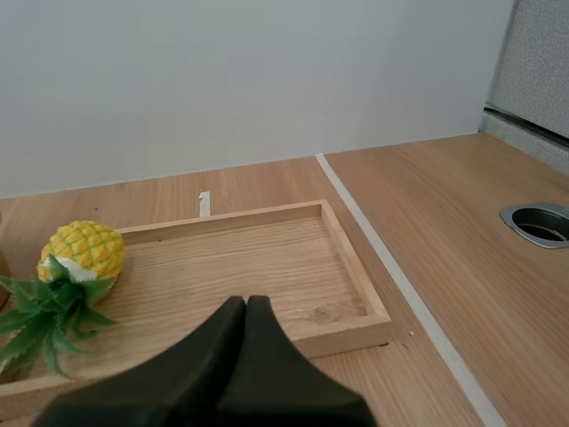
Input: Depth of pixel (463,100) minus depth of pixel (524,259)?
A. 5.3 centimeters B. 19.0 centimeters C. 10.0 centimeters D. 2.8 centimeters
Output: B. 19.0 centimeters
Input: Based on this photo, what's the distance between pixel (463,100) and pixel (524,259)?
A. 45.5 centimeters B. 28.4 centimeters
Output: B. 28.4 centimeters
Input: Quick one: depth of pixel (530,103)?
A. 68.2 centimeters B. 44.9 centimeters
Output: B. 44.9 centimeters
Input: Report the depth value at pixel (46,283).
A. 12.1 centimeters B. 23.3 centimeters
Output: B. 23.3 centimeters
Input: Give me the range from the camera to pixel (20,366).
A. 22.6 centimeters B. 3.1 centimeters C. 6.0 centimeters D. 11.6 centimeters
Output: A. 22.6 centimeters
Input: Under 50 centimeters from the camera, pixel (60,387)?
A. No B. Yes
Output: B. Yes
Input: What distance separates pixel (60,387) from pixel (20,366)?
A. 2.6 centimeters B. 1.6 centimeters C. 6.9 centimeters D. 4.2 centimeters
Output: D. 4.2 centimeters
Input: How far would I have to move to get from pixel (253,278) to pixel (46,283) in a straight line?
A. 14.8 centimeters B. 7.6 centimeters
Output: A. 14.8 centimeters
